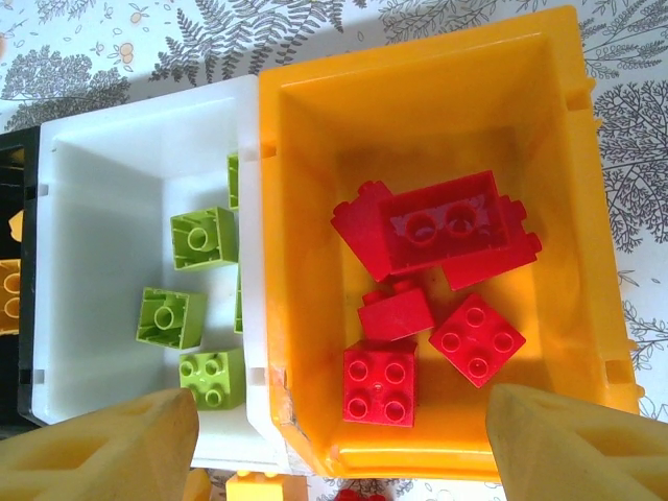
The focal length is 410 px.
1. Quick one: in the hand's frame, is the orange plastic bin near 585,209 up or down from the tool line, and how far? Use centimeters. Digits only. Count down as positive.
-2.8
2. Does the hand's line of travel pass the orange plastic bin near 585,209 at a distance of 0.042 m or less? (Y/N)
N
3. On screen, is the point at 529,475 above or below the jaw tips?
below
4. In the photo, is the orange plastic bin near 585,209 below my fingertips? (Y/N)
N
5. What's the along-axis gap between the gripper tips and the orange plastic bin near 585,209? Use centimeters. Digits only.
5.4
